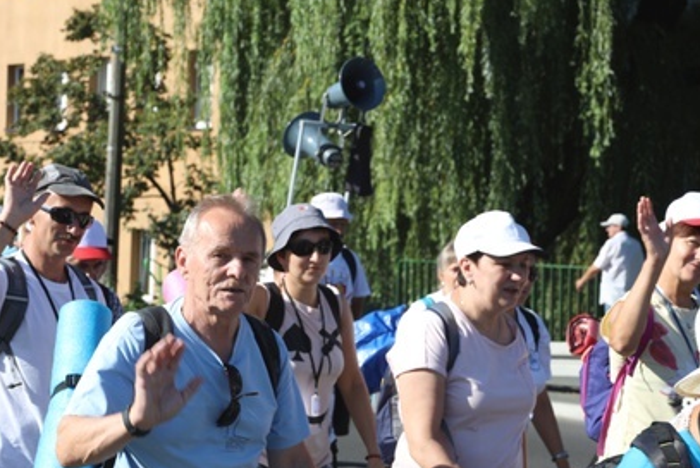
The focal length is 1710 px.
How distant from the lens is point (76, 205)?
5.65m

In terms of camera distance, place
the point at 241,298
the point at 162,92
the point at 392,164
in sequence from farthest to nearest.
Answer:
the point at 162,92
the point at 392,164
the point at 241,298

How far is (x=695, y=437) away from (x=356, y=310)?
7902 mm

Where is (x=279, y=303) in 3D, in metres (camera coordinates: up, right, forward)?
(-0.26, -0.27, 6.45)

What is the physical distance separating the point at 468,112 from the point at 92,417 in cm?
1365

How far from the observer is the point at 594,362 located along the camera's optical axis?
613 cm

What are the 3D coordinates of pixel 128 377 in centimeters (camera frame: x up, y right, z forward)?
(-34, -53, 407)

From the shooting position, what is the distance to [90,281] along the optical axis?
5913 millimetres

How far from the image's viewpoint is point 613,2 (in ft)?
58.0

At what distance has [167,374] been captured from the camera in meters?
3.81

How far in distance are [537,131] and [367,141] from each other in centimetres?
282

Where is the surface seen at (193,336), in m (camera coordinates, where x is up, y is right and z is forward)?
(-0.25, -0.38, 4.17)

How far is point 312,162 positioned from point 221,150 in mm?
1558

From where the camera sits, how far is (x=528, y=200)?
1897cm

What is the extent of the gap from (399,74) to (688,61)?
3.89 m

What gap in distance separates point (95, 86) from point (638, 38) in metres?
15.3

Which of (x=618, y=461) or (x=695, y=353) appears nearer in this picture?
(x=618, y=461)

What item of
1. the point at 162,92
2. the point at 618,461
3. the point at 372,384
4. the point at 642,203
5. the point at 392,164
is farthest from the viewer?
the point at 162,92

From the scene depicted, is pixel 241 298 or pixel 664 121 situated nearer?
pixel 241 298

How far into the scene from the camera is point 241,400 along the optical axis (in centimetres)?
418

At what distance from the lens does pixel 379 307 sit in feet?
64.9

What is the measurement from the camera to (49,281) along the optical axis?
5707 millimetres

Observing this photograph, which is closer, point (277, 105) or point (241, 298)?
point (241, 298)
